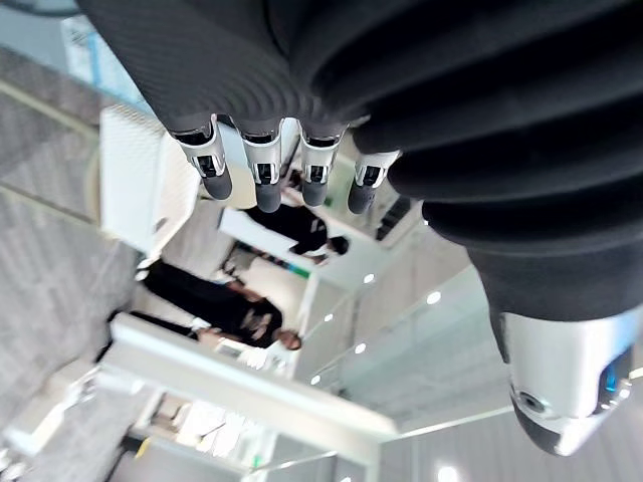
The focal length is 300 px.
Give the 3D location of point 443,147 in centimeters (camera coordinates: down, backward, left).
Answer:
(-2.2, -6.5, -2.4)

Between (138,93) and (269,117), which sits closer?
(269,117)

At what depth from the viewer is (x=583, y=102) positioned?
0.044 m

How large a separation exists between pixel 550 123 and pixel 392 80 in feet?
0.088

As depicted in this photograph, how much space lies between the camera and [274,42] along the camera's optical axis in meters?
0.063

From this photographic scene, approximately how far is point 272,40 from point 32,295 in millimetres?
2002

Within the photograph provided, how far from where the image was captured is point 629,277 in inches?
3.31

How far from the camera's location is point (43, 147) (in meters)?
1.079

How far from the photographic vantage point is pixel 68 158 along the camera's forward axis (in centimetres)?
122.2

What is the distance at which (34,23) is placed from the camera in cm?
29.3

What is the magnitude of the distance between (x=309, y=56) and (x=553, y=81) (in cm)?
4.3

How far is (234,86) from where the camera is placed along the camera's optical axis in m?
0.083

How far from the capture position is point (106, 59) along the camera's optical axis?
30.4 cm

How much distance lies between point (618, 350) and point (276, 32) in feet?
0.462

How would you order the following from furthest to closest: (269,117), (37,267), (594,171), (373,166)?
(37,267), (373,166), (269,117), (594,171)

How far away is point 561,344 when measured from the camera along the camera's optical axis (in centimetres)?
10.9

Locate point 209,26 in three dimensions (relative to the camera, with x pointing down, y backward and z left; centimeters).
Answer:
(-4.5, -6.1, 2.4)

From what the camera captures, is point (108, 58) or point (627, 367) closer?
point (627, 367)

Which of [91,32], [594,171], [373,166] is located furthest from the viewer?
[91,32]

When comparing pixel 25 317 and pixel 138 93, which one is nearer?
pixel 138 93

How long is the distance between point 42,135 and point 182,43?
4.694ft

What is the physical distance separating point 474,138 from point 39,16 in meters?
0.439

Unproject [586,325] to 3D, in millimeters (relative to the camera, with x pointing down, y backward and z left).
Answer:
(25, -99, -84)
